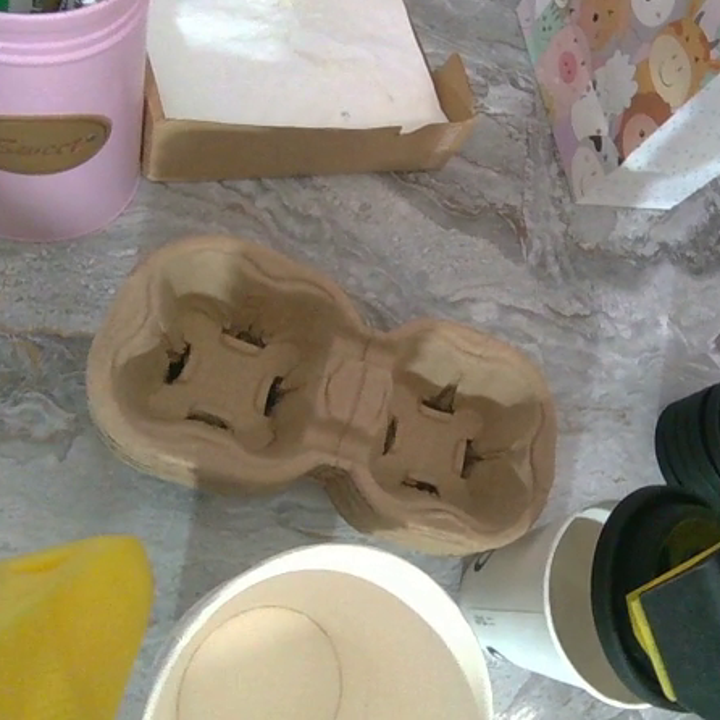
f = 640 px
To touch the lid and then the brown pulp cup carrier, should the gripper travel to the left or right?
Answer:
left
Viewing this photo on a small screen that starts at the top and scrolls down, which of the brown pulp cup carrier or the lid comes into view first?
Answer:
the brown pulp cup carrier
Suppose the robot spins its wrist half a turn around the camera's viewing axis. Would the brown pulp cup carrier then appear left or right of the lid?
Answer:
right
